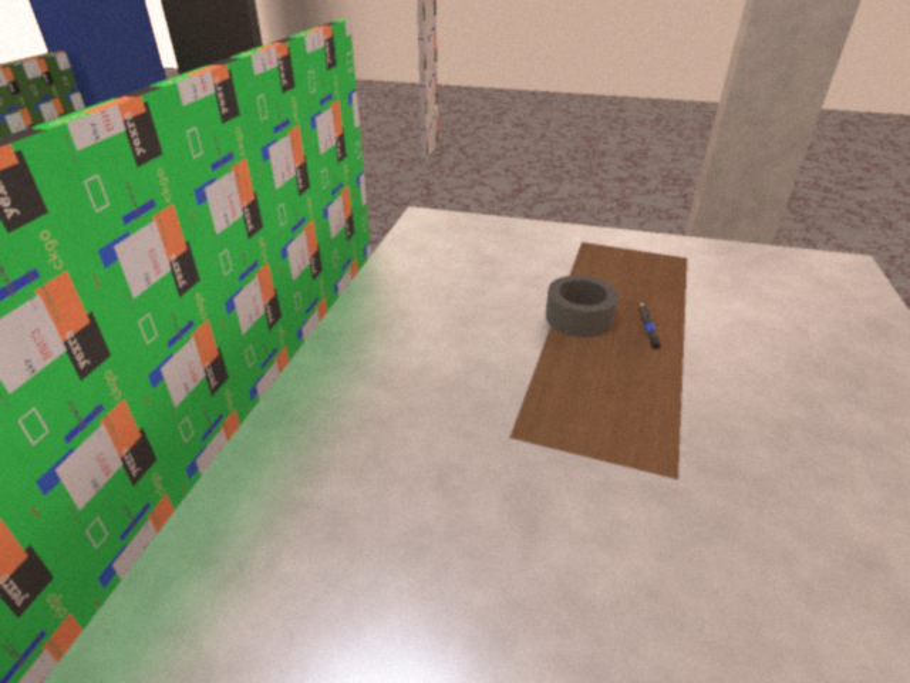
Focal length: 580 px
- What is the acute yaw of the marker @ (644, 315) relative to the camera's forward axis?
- Approx. 4°
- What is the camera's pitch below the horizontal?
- Approx. 36°
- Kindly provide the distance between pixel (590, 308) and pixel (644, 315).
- Approx. 11.0 centimetres
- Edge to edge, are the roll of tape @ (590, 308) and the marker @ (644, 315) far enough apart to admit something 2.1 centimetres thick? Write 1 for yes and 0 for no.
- 1
